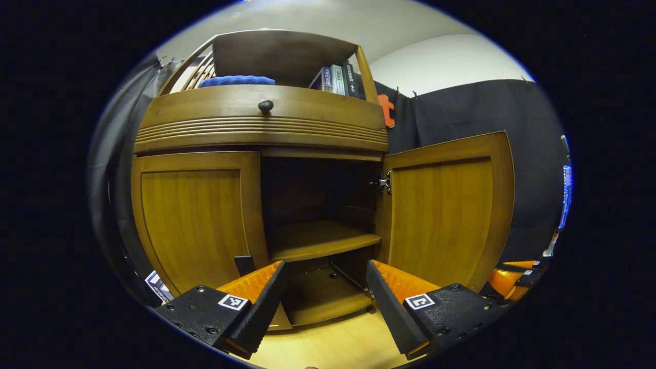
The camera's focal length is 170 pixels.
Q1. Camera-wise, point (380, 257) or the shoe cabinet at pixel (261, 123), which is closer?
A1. The shoe cabinet at pixel (261, 123).

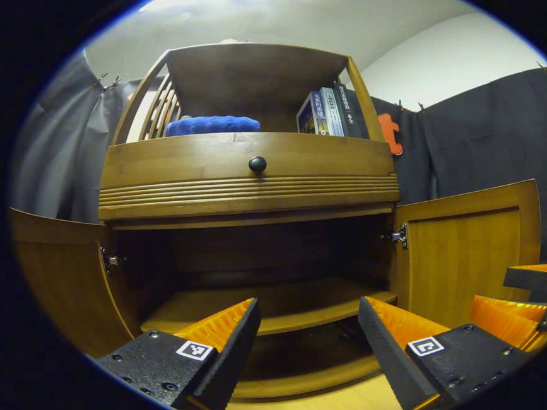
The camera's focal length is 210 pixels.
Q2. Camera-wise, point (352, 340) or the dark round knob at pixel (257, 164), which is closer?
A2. The dark round knob at pixel (257, 164).

